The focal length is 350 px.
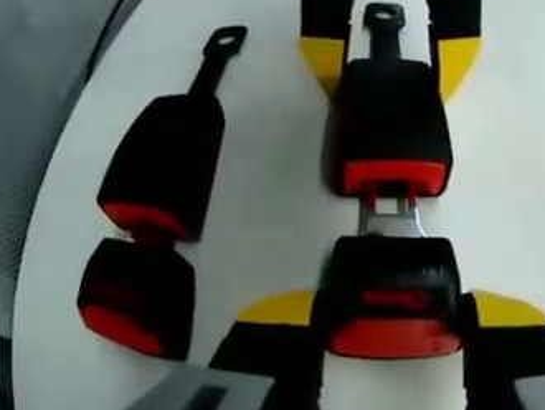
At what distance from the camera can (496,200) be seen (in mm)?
143

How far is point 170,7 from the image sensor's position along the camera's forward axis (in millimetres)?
274

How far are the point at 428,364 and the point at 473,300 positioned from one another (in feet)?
0.154

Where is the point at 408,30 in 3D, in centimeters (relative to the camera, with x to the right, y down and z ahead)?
(8.9, -11.9, 20.3)

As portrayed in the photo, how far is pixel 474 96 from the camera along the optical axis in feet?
0.559

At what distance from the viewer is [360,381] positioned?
0.420 ft

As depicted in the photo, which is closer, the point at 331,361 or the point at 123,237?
the point at 331,361

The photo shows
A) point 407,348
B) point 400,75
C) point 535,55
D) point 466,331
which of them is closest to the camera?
point 466,331

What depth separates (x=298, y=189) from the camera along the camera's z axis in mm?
170

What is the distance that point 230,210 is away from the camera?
0.173m

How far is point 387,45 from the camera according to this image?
0.180 metres

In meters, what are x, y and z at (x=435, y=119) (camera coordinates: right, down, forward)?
(0.070, -0.036, 0.136)

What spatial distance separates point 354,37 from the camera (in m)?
0.210

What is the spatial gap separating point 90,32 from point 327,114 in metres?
0.245

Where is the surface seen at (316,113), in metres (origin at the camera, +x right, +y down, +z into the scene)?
(0.023, -0.050, 0.188)

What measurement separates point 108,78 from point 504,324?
287 millimetres

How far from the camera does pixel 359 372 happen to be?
12.9 cm

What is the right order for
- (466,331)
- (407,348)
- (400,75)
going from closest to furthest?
(466,331)
(407,348)
(400,75)

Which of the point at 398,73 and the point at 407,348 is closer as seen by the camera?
the point at 407,348

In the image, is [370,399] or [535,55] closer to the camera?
[370,399]

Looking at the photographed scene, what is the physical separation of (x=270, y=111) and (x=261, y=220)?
6.6 cm

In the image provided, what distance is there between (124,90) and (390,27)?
0.192m

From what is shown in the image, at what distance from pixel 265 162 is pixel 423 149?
0.082 m
